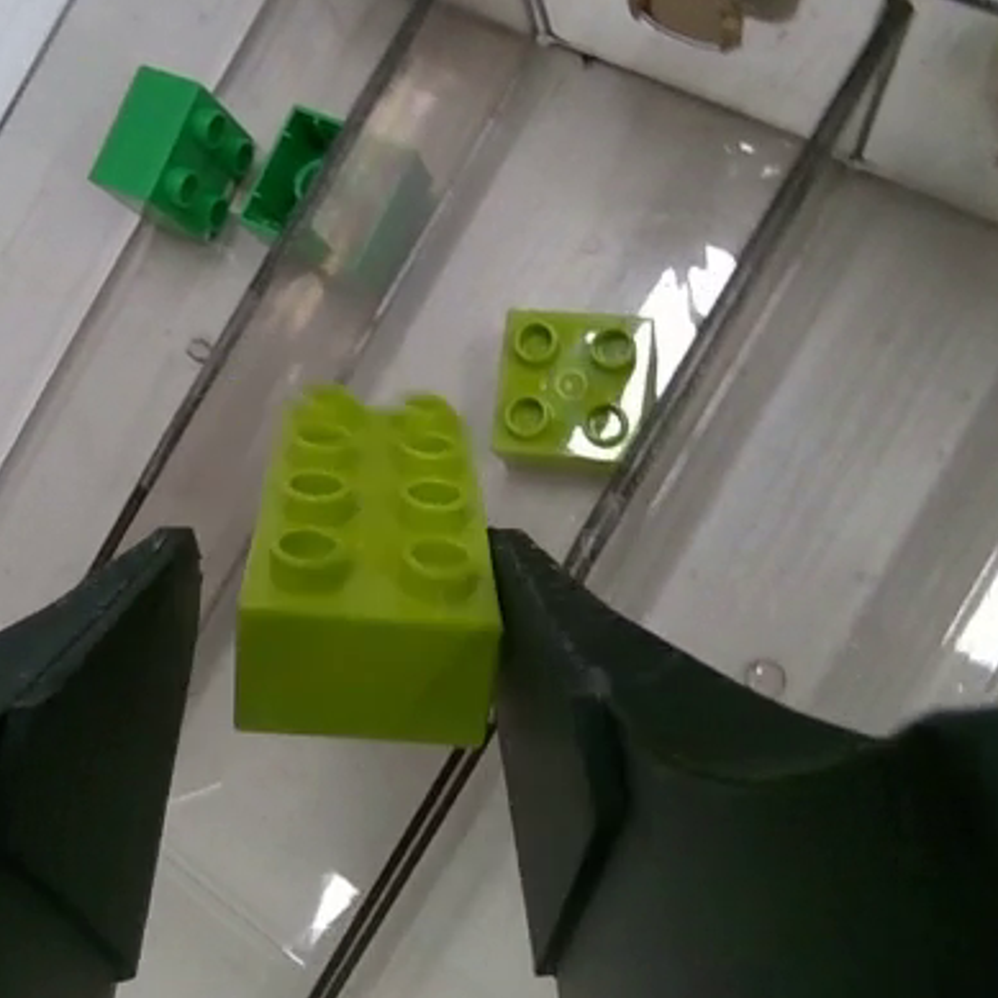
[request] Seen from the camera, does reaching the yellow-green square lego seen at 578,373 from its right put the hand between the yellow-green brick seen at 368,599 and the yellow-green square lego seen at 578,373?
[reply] No
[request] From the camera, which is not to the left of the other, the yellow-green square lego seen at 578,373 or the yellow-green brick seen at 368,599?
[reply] The yellow-green square lego
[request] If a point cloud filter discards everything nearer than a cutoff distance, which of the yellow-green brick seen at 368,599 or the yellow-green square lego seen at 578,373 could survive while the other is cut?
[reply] The yellow-green square lego
